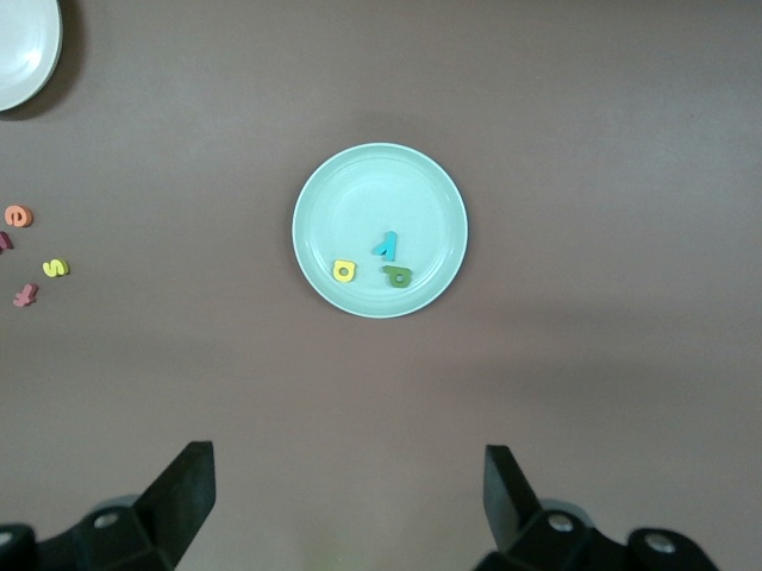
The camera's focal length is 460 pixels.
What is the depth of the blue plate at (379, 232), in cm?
53.1
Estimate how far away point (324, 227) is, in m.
0.541
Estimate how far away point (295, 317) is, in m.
0.571
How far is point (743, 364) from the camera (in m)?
0.568
